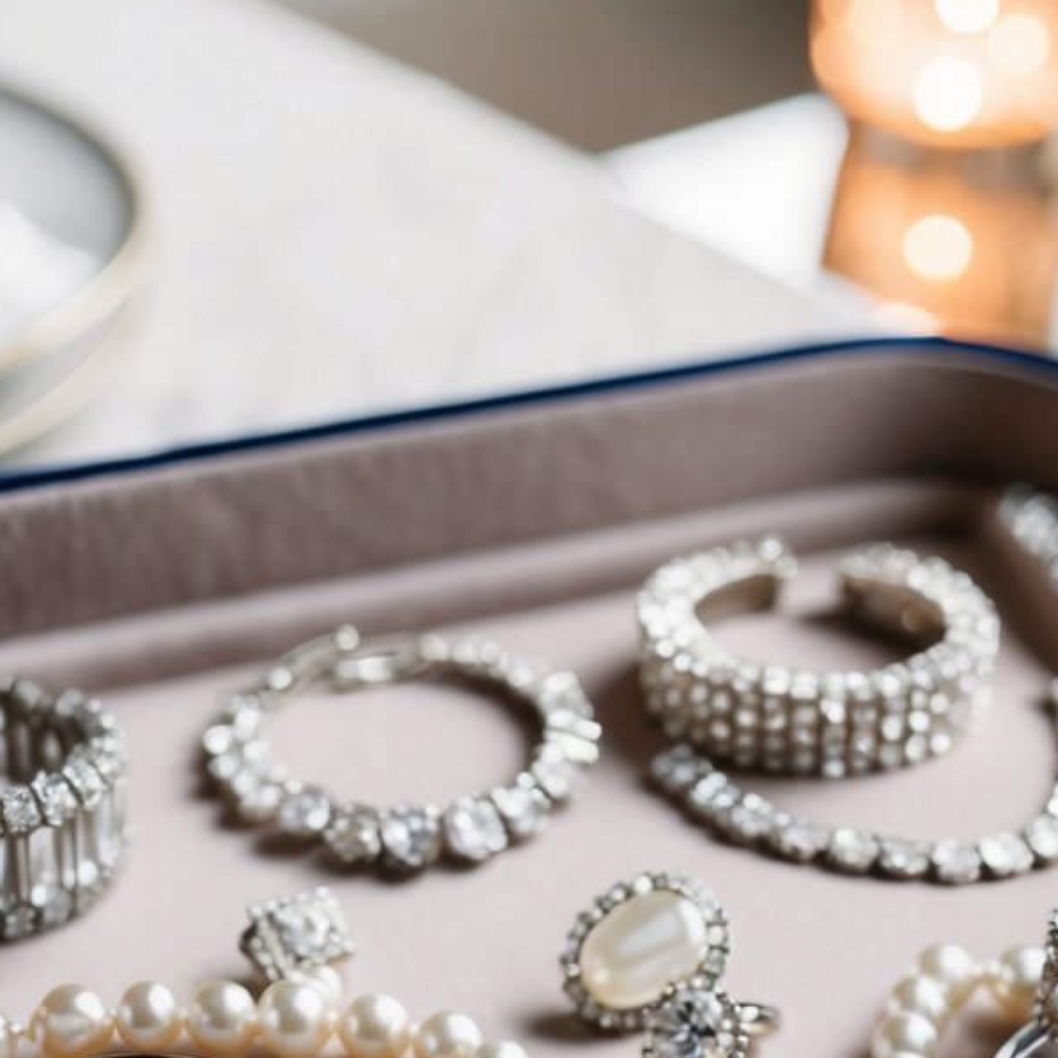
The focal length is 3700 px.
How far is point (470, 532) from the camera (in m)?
0.577
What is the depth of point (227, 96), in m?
0.747
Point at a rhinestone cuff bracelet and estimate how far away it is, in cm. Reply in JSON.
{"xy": [817, 700], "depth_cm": 54.5}
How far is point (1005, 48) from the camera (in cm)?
85.8
